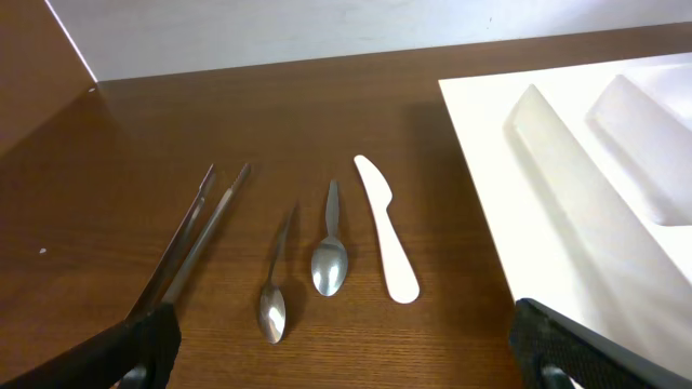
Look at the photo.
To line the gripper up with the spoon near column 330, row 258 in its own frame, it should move 1.3 cm left and 9.0 cm down.
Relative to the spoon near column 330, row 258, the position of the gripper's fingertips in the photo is lower.
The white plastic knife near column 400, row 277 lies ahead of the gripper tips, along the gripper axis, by 13.9 cm.
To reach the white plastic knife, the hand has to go right.
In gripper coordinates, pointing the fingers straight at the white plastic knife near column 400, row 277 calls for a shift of 4.1 cm right and 9.9 cm down.
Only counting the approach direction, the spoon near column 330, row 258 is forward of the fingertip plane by 15.0 cm.
